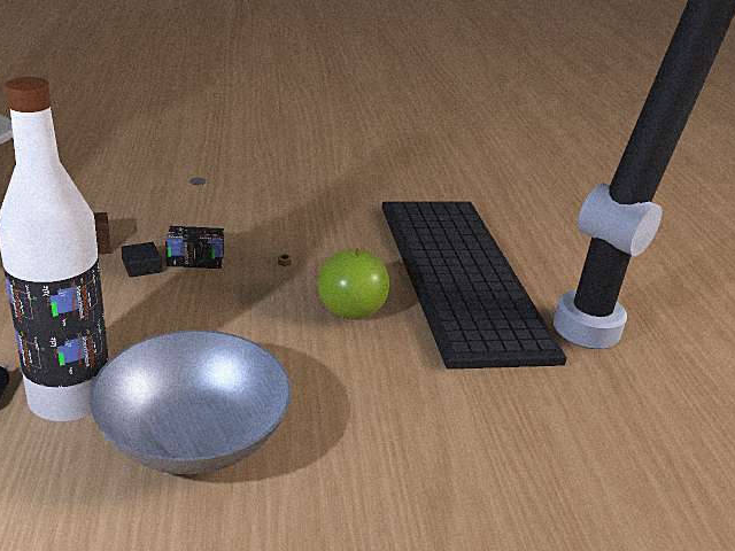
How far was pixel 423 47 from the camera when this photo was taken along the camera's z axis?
1832 mm

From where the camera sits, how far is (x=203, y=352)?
29.44 inches

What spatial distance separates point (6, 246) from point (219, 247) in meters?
0.333

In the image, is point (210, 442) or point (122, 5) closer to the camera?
point (210, 442)

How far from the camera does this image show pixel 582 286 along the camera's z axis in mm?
864

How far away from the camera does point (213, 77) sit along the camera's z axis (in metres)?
1.528

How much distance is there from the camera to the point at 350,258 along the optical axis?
849mm

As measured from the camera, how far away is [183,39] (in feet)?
5.659

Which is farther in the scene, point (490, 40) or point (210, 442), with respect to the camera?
point (490, 40)

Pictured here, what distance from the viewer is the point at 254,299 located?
2.936ft

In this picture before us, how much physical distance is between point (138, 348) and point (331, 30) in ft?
4.429

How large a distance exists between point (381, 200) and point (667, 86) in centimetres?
46.4

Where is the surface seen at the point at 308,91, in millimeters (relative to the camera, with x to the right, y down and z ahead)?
(-114, -354, 1509)

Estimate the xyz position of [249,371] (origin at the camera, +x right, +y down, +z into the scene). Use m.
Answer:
(-0.111, 0.091, 0.738)

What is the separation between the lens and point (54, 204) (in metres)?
0.604

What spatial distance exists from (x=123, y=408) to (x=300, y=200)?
494mm

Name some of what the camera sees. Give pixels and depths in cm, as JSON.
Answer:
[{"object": "bottle", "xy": [49, 264], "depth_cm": 61.5}, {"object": "bowl", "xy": [190, 400], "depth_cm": 73.4}, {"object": "keyboard", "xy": [469, 288], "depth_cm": 92.6}]

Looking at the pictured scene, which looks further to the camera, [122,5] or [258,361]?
[122,5]
